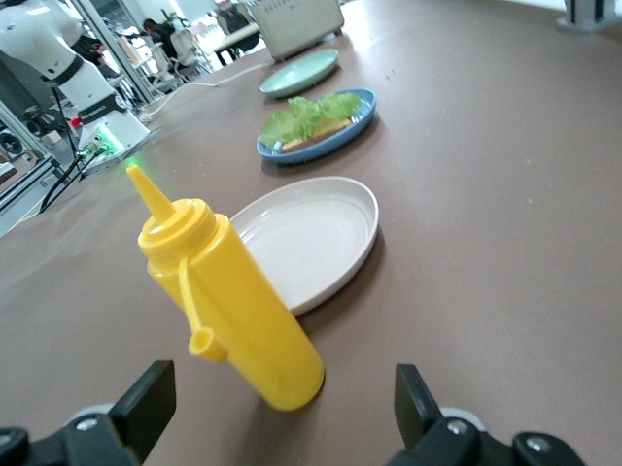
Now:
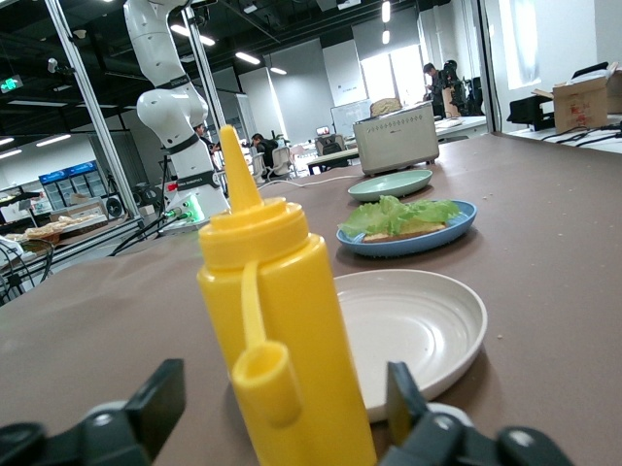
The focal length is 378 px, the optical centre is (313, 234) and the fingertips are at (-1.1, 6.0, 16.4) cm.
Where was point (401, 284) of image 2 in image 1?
[316, 192]
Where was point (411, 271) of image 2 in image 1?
[322, 179]
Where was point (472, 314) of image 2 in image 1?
[371, 208]
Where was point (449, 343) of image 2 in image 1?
[356, 234]
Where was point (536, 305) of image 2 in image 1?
[420, 187]
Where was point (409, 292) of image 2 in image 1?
[324, 197]
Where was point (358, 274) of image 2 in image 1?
[279, 190]
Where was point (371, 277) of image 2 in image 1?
[290, 191]
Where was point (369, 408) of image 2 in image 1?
[301, 303]
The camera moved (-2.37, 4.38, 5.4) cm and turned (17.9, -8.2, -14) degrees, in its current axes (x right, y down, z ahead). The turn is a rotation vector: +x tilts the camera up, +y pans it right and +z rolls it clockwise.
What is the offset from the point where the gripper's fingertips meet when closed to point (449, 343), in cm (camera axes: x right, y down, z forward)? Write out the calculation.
Match in image 1: (356, 234)
Lens distortion: small
Corrected for the turn = (356, 234) rotated by (-17.9, 8.2, 14) degrees = (399, 375)
Disparity in x = 399 − 449 = -50 px
Pixels from centre = 399 − 313 = 86 px
Depth = (focal length × move right − pixels from centre × move ahead) / disparity = (378 × (-2.37) − 86 × 5.4) / (-50) = (-895.86 − 464.4) / (-50) = -1360.26 / (-50) = 27.2 cm
Right of the camera = (x − centre x) × depth / focal length = (449 − 313) × 27.2 / 378 = 9.8 cm
Down from the camera = (y − centre y) × depth / focal length = (343 − 234) × 27.2 / 378 = 7.8 cm
Offset = (right, down, depth) − fingertips = (9.8, 7.8, 27.2) − (-1.1, 6.0, 16.4) = (10.9, 1.8, 10.8) cm
Would closing now pinch that exact spot? no
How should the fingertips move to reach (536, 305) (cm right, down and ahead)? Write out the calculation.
Match in image 1: (420, 187)
Lens distortion: small
Corrected for the turn = (420, 187) rotated by (-17.9, 8.2, 14) degrees = (478, 343)
Disparity in x = 478 − 536 = -58 px
Pixels from centre = 478 − 313 = 165 px
Depth = (focal length × move right − pixels from centre × move ahead) / disparity = (378 × (-2.37) − 165 × 5.4) / (-58) = (-895.86 − 891) / (-58) = -1786.86 / (-58) = 30.8 cm
Right of the camera ≈ 18.4 cm
Down from the camera ≈ 5.9 cm
Offset = (right, down, depth) − fingertips = (18.4, 5.9, 30.8) − (-1.1, 6.0, 16.4) = (19.5, -0.1, 14.4) cm
Would closing now pinch that exact spot? no
